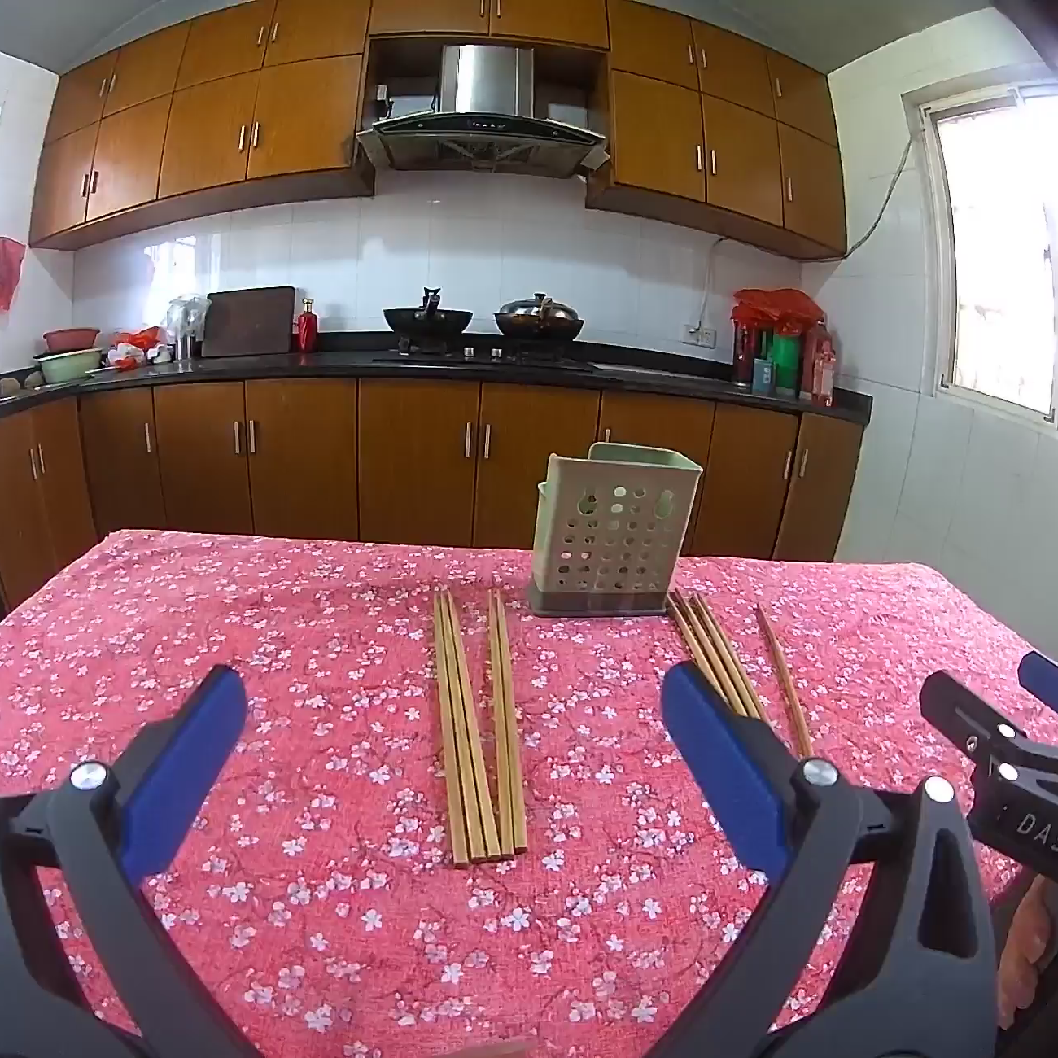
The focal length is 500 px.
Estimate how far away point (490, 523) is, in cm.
162.0
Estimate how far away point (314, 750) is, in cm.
26.4
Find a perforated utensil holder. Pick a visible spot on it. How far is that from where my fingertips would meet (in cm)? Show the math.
Where the fingertips would meet: pixel (455, 661), depth ≈ 13.1 cm
Perforated utensil holder: pixel (615, 509), depth ≈ 38.8 cm
Forward = object depth − fingertip depth = 38.8 − 13.1 = 25.7 cm
Right of the fingertips ≈ 12.8 cm
Down from the fingertips ≈ -5.3 cm
Distance = √(forward² + right² + down²) = √(25.7² + 12.8² + (-5.3)²) = 29.2 cm
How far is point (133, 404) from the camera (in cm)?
146.0
